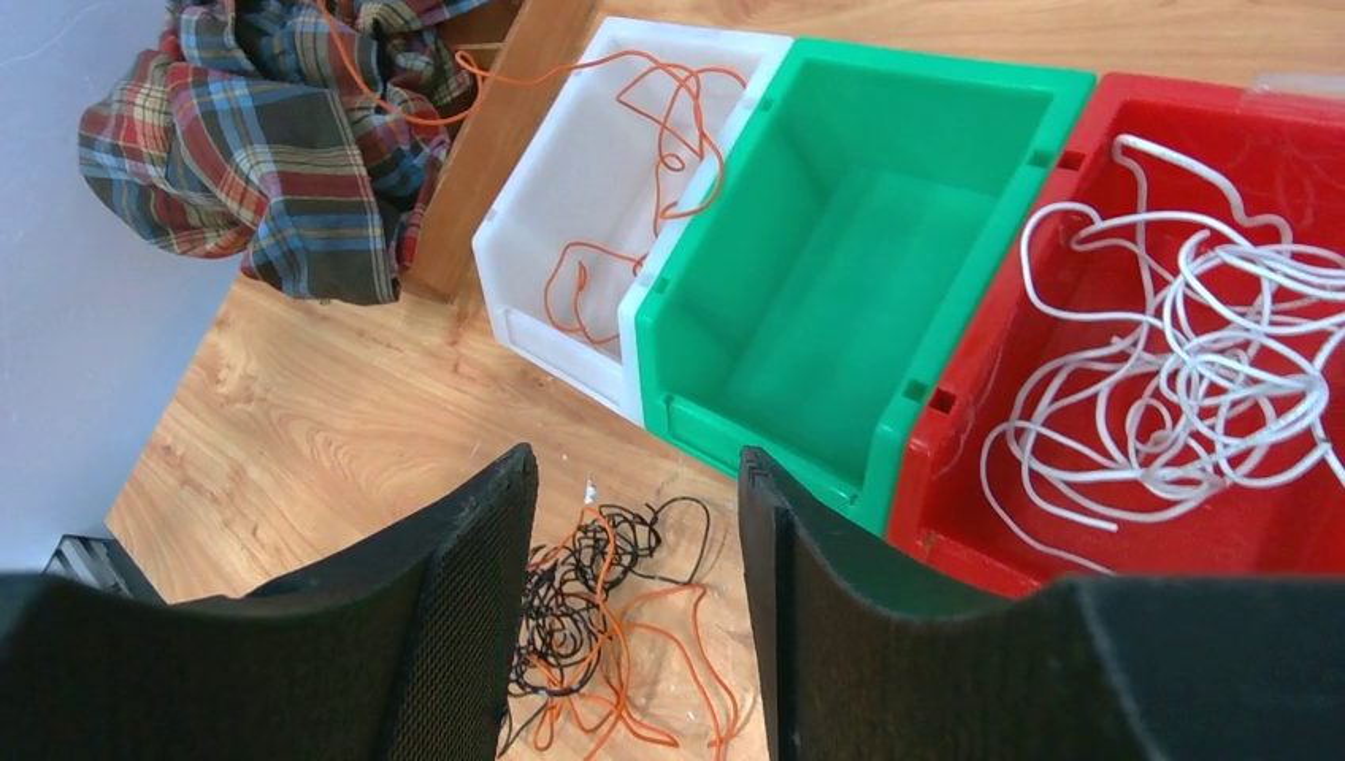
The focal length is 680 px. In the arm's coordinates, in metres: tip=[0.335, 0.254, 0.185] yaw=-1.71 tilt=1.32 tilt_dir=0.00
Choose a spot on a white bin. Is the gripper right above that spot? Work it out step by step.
White bin: pixel (576, 197)
Where the gripper would land: (841, 567)
Error right in the picture ~ -0.116 m
Error up in the picture ~ 0.202 m
Picture right, in the arm's axes = (cos(yaw), sin(yaw)) = (cos(-1.71), sin(-1.71)) = (-0.139, -0.990)
Picture up, in the arm's axes = (-sin(yaw), cos(yaw)) = (0.990, -0.139)
Move = error right * picture right + error up * picture up = -0.116 * (-0.139, -0.990) + 0.202 * (0.990, -0.139) = (0.216, 0.087) m
Target = tip + move = (0.335, 0.254) + (0.216, 0.087) = (0.551, 0.341) m
Length of the move = sqrt(0.216**2 + 0.087**2) = 0.233 m
Lined up (within 0.02 m)? 0.233 >= 0.02, so no
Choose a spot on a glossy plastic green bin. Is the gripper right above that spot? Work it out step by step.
Glossy plastic green bin: pixel (809, 305)
Where the gripper would land: (841, 567)
Error right in the picture ~ -0.002 m
Error up in the picture ~ 0.124 m
Picture right, in the arm's axes = (cos(yaw), sin(yaw)) = (cos(-1.71), sin(-1.71)) = (-0.139, -0.990)
Picture up, in the arm's axes = (-sin(yaw), cos(yaw)) = (0.990, -0.139)
Move = error right * picture right + error up * picture up = -0.002 * (-0.139, -0.990) + 0.124 * (0.990, -0.139) = (0.123, -0.015) m
Target = tip + move = (0.335, 0.254) + (0.123, -0.015) = (0.458, 0.239) m
Length of the move = sqrt(0.123**2 + (-0.015)**2) = 0.124 m
Lined up (within 0.02 m)? 0.124 >= 0.02, so no
